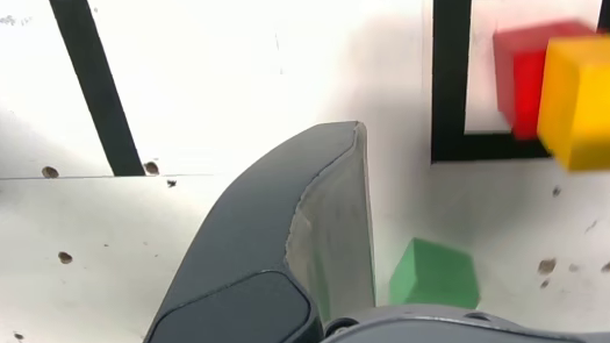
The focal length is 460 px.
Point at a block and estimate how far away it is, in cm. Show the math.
Pixel: (433, 272)
Endpoints: (395, 270), (476, 275)
Size in pixels = √((476 - 395)² + (275 - 270)²) = 81 px
Physical size ≈ 5.0 cm
Depth = focal length × physical size / size in pixels = 460 × 5.0 / 81 = 28.4 cm
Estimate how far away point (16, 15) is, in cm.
22.9
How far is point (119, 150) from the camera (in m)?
0.264
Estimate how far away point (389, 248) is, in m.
0.288
